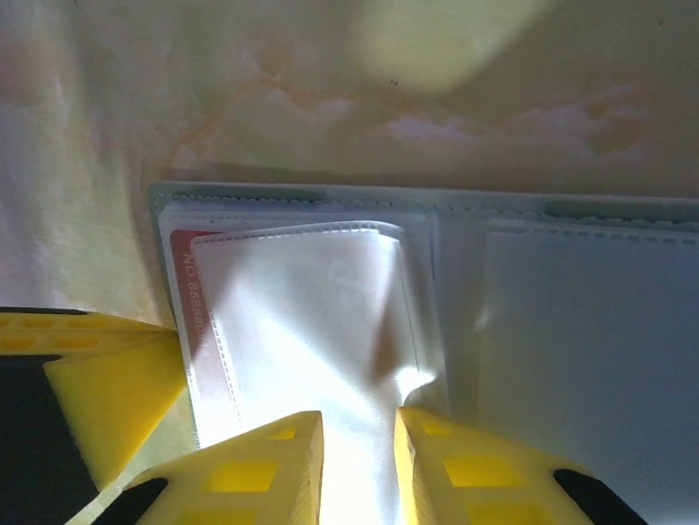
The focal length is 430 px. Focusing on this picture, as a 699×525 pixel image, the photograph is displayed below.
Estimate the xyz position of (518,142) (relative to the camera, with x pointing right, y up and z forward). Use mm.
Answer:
(28, 20, 71)

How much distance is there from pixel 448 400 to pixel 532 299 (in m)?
0.03

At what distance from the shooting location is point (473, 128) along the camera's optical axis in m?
0.07

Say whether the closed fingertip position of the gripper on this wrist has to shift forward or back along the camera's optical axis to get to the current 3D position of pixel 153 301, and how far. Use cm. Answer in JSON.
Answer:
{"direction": "forward", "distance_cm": 4.8}

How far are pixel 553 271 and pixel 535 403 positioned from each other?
2.6cm

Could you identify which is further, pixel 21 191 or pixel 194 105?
pixel 21 191

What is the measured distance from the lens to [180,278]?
0.12m

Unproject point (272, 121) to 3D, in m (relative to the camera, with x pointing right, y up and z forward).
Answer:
(-0.018, 0.032, 0.096)

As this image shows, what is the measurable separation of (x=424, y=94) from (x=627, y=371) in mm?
59

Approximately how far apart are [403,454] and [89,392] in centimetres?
7.4

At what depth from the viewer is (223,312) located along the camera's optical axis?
0.366ft

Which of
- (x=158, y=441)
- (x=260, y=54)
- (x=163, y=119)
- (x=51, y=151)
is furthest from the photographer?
(x=158, y=441)

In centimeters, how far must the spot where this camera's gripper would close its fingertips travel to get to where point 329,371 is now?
1.5

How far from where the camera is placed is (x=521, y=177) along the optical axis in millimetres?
73

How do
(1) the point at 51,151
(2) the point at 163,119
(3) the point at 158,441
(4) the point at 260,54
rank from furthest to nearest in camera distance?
1. (3) the point at 158,441
2. (1) the point at 51,151
3. (2) the point at 163,119
4. (4) the point at 260,54

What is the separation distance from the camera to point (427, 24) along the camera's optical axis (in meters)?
0.07

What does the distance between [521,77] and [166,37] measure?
0.282 ft

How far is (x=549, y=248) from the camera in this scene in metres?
0.07

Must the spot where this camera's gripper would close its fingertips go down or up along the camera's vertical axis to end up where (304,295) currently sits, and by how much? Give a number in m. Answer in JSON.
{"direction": "up", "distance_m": 0.029}

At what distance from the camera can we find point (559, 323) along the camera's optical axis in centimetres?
7.3

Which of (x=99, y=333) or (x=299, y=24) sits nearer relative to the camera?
(x=299, y=24)

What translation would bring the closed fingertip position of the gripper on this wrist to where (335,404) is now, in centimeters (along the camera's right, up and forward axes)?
(-0.6, 0.2, 1.0)

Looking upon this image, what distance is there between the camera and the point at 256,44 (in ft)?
0.30

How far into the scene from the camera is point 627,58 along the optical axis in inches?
2.40

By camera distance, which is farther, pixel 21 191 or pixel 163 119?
pixel 21 191

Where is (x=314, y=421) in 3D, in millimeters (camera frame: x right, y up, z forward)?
(-8, -31, 83)

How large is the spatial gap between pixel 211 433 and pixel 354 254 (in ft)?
0.28
